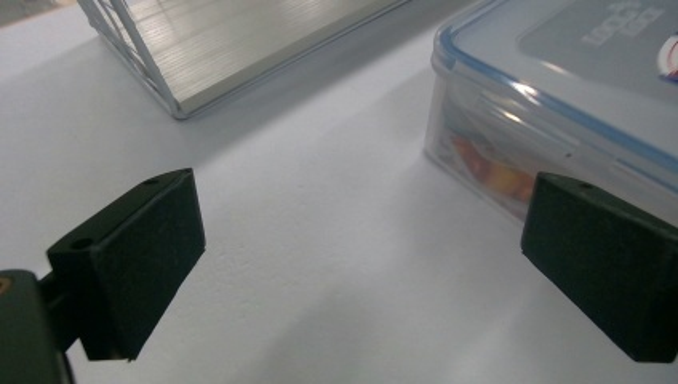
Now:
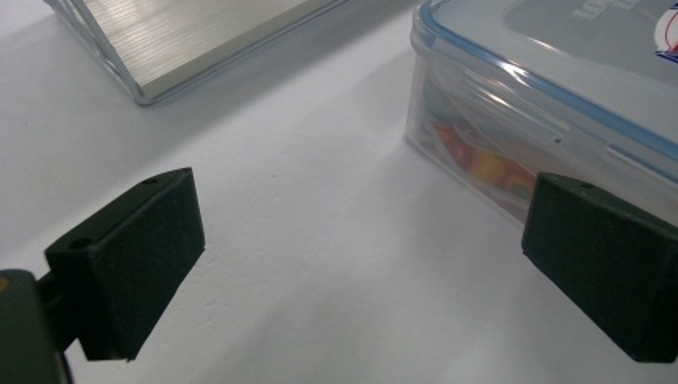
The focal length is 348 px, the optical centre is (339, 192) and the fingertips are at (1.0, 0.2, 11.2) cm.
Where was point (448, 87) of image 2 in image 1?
[466, 105]
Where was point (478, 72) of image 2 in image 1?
[494, 92]
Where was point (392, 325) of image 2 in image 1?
[411, 326]
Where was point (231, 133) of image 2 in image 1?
[260, 145]
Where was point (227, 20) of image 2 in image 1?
[258, 41]
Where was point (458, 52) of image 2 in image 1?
[475, 74]
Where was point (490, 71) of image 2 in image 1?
[504, 91]
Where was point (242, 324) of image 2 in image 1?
[273, 321]
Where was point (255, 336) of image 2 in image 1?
[284, 334]
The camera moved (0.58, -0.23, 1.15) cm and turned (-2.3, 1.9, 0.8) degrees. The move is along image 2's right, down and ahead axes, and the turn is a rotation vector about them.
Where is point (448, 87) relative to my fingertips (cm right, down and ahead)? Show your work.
Match in image 1: (466, 105)
Lens distortion: small
Corrected for the turn = (466, 105) rotated by (2.3, -1.9, -0.8) degrees = (453, 89)
Shift in x = 453 − 448 = 5 px, too small to triangulate
Depth ≈ 14.3 cm
Right of the camera = (x − centre x) × depth / focal length = (448 − 339) × 14.3 / 348 = 4.5 cm
Down from the camera = (y − centre y) × depth / focal length = (87 − 192) × 14.3 / 348 = -4.3 cm
From the fingertips = (right, down, depth) − fingertips = (4.5, -4.3, 14.3) − (1.0, 0.2, 11.2) = (3.5, -4.5, 3.1) cm
Between the fingers? no
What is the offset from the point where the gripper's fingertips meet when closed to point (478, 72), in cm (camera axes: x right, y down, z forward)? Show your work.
Match in image 1: (494, 92)
Lens distortion: small
Corrected for the turn = (494, 92) rotated by (2.3, -1.9, -0.8) degrees = (481, 76)
Shift in y = 76 − 72 = 4 px, too small to triangulate
Depth ≈ 13.0 cm
Right of the camera = (x − centre x) × depth / focal length = (478 − 339) × 13.0 / 348 = 5.2 cm
Down from the camera = (y − centre y) × depth / focal length = (72 − 192) × 13.0 / 348 = -4.5 cm
From the fingertips = (right, down, depth) − fingertips = (5.2, -4.5, 13.0) − (1.0, 0.2, 11.2) = (4.2, -4.7, 1.8) cm
Between the fingers? no
